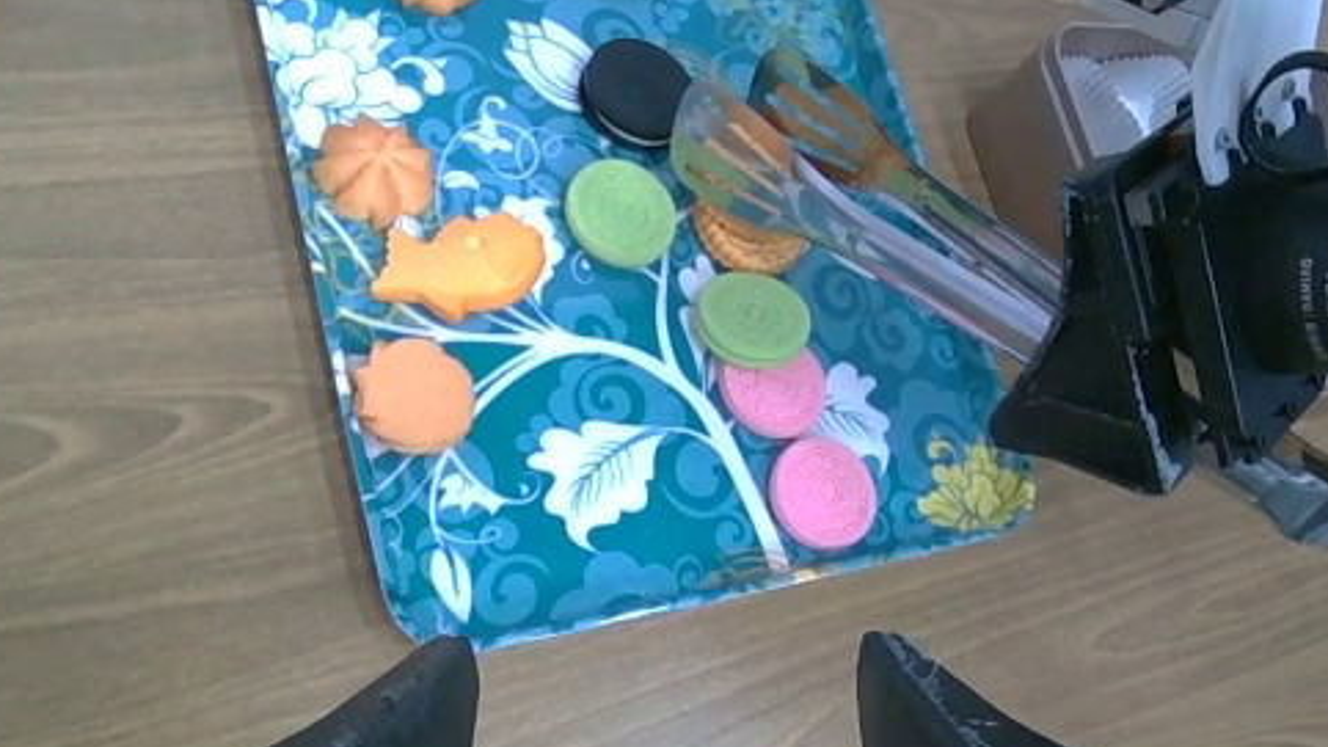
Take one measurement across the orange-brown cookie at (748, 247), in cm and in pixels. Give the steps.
Actual size ≈ 4.1 cm
Opposite edges: (698, 229), (794, 264)
Size in the image = √((794 - 698)² + (264 - 229)²) = 102 px
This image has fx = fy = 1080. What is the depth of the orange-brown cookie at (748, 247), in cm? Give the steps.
Distance from the camera = focal length · actual size / size in the image = 1080 · 4.1 / 102 = 43.4 cm
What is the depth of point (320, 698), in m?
0.335
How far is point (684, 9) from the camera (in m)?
0.459
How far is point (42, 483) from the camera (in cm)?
32.2
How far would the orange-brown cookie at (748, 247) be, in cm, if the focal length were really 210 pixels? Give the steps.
Distance from the camera = focal length · actual size / size in the image = 210 · 4.1 / 102 = 8.4 cm
